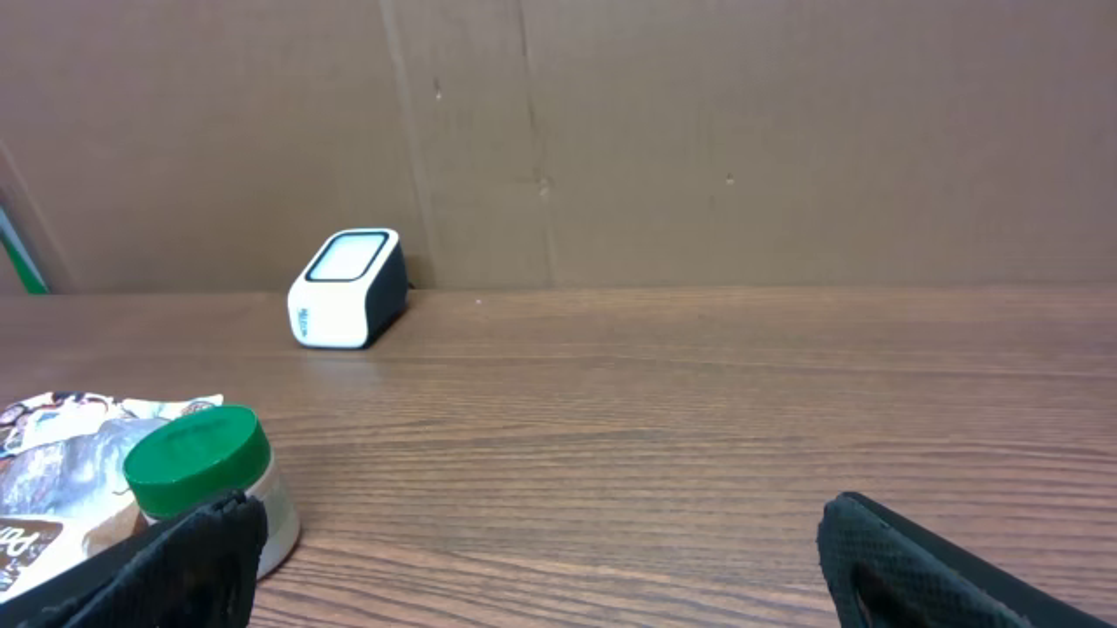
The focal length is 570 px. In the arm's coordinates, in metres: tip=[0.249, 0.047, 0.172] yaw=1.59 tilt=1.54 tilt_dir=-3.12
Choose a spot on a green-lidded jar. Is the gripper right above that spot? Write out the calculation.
Green-lidded jar: pixel (203, 456)
Where the gripper would land: below the picture
Error right in the picture ≈ -0.196 m
Error up in the picture ≈ 0.161 m
Picture right, in the arm's axes = (cos(yaw), sin(yaw)) = (cos(1.59), sin(1.59)) = (-0.019, 1.000)
Picture up, in the arm's axes = (-sin(yaw), cos(yaw)) = (-1.000, -0.019)
Move = error right × picture right + error up × picture up = -0.196 × (-0.019, 1.000) + 0.161 × (-1.000, -0.019) = (-0.157, -0.199) m
New position = tip + move = (0.249, 0.047) + (-0.157, -0.199) = (0.092, -0.152) m
Length of the move = √((-0.157)² + (-0.199)²) = 0.253 m
Lined up (within 0.02 m)? 0.253 ≥ 0.02, so no
